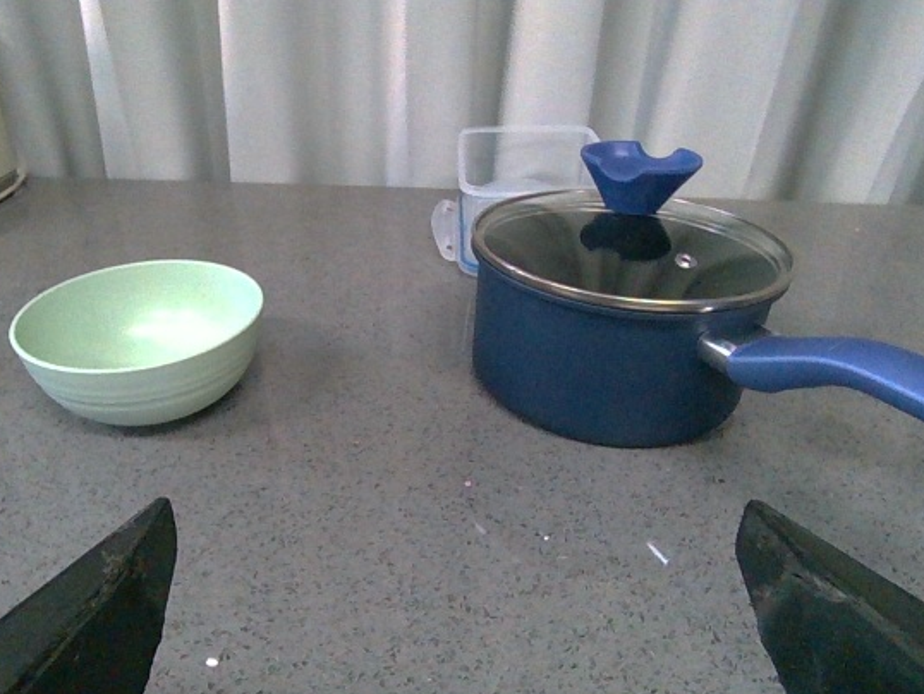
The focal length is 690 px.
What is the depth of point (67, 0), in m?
0.728
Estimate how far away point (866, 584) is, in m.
0.079
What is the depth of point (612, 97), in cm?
72.5
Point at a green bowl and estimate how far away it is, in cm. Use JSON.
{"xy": [141, 339], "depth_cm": 44.2}
